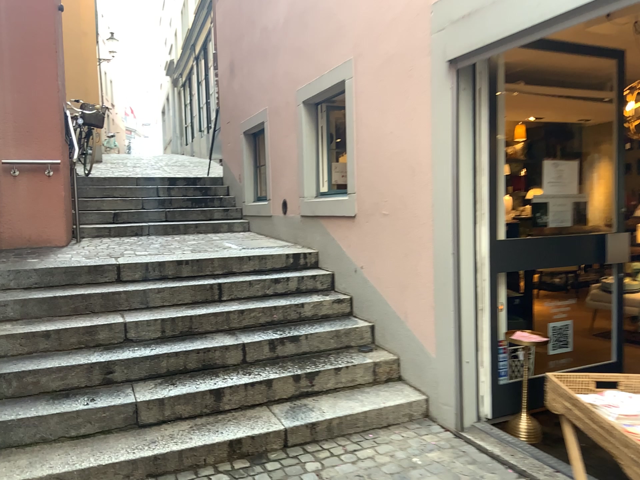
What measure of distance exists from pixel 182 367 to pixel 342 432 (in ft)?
3.61

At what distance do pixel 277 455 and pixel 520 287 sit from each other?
5.99 ft

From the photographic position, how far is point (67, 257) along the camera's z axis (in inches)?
168

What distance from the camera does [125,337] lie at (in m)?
3.63

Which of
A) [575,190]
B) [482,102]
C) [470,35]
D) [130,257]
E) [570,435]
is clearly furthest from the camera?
[130,257]

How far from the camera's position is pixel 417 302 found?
3463 mm

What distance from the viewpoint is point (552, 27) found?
236 centimetres

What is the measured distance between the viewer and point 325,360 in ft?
11.8

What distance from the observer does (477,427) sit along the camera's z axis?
317 cm

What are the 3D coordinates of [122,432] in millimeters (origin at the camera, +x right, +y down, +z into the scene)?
(-1070, 1070, 2957)

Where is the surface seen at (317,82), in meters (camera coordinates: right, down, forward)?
(0.02, -1.39, 4.67)

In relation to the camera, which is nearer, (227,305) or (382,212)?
(382,212)

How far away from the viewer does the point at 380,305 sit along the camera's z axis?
3.95 meters

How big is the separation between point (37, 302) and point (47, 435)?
4.01ft

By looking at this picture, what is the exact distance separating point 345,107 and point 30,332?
290 cm

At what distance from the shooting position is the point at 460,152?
310 cm

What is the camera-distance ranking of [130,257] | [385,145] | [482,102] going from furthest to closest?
1. [130,257]
2. [385,145]
3. [482,102]

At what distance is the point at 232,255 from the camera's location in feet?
15.6

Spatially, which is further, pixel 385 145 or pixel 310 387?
pixel 385 145

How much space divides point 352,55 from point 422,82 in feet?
3.18

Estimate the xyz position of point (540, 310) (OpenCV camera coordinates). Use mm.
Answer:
(1445, 448, 3408)

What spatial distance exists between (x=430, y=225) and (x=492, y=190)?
1.41ft

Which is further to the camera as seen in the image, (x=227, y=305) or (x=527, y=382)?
(x=227, y=305)
